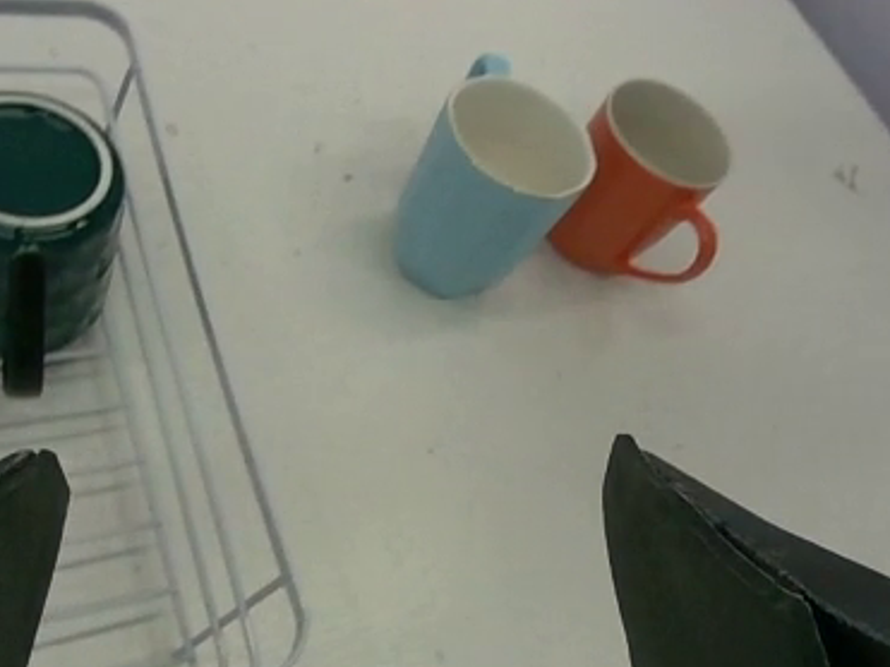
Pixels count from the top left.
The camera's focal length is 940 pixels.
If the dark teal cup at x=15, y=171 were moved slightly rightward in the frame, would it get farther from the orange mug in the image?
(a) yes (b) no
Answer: b
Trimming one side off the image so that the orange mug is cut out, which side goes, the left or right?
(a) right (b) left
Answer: a
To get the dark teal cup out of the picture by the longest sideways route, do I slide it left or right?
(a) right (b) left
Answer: a
